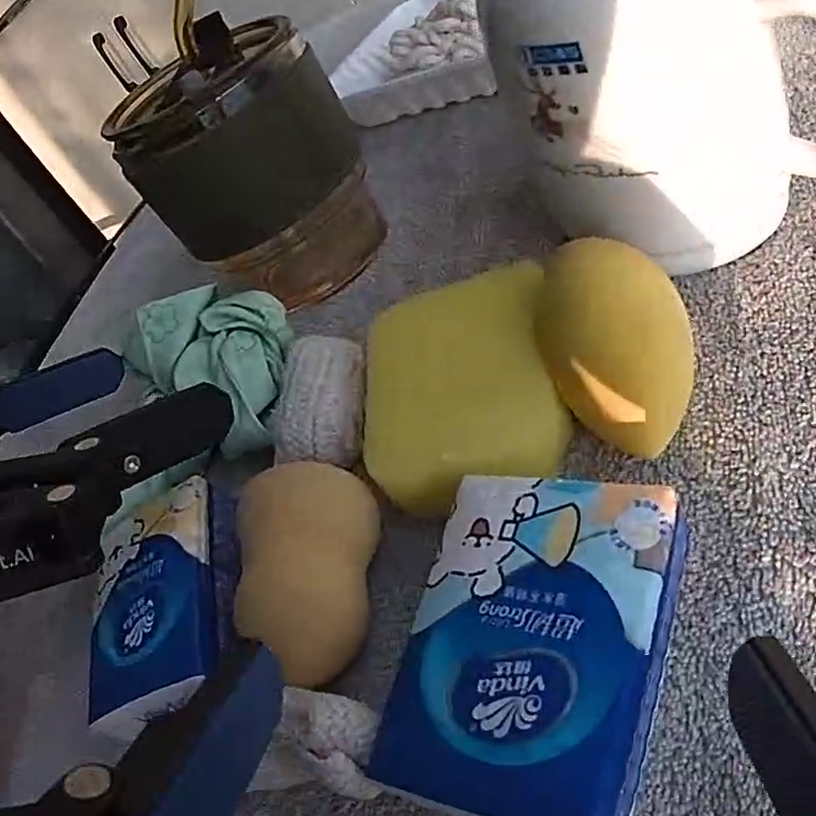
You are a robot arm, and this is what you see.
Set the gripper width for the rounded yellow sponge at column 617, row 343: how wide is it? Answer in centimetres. 3.8 centimetres
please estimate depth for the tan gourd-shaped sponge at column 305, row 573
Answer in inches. 6.1 inches
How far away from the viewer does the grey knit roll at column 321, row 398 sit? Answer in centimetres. 20.1 centimetres
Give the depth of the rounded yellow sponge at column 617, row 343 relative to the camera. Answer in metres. 0.157 metres
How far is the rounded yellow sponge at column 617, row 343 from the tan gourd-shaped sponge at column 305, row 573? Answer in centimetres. 9.3 centimetres
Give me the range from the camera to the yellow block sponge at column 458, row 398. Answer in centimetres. 17.4 centimetres
